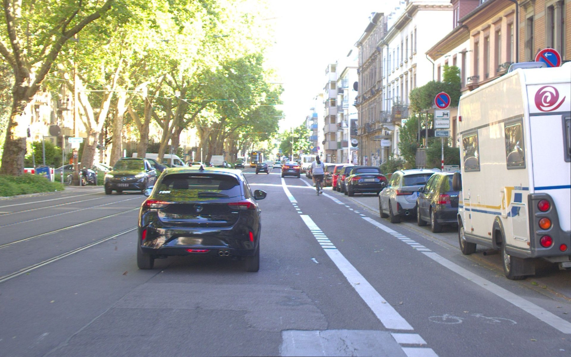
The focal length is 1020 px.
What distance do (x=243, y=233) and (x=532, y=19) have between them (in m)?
29.4

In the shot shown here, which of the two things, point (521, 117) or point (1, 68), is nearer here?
point (521, 117)

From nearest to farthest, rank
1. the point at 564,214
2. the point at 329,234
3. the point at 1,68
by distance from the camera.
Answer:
1. the point at 564,214
2. the point at 329,234
3. the point at 1,68

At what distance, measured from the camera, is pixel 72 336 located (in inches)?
349

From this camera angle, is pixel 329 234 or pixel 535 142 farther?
pixel 329 234

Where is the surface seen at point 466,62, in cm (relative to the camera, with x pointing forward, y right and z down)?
(5487, 983, -602)

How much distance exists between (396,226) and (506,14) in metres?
21.3

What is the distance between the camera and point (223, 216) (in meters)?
13.2

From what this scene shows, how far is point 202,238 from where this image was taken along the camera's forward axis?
13.1m

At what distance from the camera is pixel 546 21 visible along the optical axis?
3785cm

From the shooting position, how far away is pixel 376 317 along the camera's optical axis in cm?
1031

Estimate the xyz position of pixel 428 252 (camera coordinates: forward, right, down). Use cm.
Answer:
(1851, 262, 140)

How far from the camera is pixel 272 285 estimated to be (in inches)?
505

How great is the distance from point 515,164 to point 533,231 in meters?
1.25

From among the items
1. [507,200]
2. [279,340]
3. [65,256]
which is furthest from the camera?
[65,256]

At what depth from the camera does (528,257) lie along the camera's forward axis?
42.8ft

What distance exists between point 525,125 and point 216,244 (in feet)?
13.8

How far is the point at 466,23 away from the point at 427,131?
688 centimetres

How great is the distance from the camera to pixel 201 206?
43.1 feet

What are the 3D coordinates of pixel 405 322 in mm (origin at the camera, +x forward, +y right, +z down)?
(10083, 1208, 1451)

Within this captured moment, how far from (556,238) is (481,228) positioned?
13.5 ft

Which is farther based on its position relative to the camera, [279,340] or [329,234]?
[329,234]

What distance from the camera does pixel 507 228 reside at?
14.1m
